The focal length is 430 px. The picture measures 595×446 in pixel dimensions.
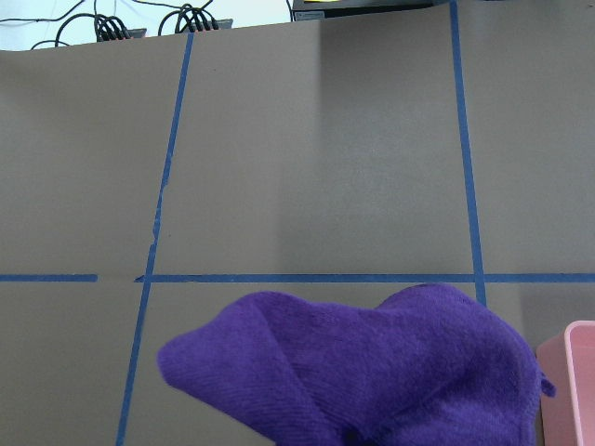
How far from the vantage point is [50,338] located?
1.795 ft

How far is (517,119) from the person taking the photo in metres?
0.543

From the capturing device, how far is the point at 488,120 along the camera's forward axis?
54.9 cm

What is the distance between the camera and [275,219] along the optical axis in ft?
1.808

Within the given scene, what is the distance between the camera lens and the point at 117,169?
0.619 m

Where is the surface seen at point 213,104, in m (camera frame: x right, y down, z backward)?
(-0.125, -0.172, -0.631)

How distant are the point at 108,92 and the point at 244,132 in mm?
245

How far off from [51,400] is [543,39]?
782 millimetres

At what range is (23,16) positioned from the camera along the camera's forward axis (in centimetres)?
89.2

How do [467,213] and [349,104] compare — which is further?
[349,104]

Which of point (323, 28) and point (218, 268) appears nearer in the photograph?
point (218, 268)

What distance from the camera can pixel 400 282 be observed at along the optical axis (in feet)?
1.636

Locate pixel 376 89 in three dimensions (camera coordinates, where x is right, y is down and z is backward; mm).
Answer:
(108, -182, -592)

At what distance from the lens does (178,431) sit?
1.581 feet

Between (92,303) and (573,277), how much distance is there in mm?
574

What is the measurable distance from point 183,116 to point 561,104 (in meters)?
0.508

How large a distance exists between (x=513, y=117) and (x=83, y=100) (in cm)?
62.9

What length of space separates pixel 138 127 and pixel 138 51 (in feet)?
0.487

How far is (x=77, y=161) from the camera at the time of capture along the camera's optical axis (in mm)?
637

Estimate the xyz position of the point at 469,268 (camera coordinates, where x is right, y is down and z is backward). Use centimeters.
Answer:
(19.5, 5.3, -49.1)

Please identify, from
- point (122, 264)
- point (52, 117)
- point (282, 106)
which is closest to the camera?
point (122, 264)

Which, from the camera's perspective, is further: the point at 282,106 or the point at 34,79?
the point at 34,79

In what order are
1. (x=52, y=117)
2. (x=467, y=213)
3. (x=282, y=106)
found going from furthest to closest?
(x=52, y=117) → (x=282, y=106) → (x=467, y=213)
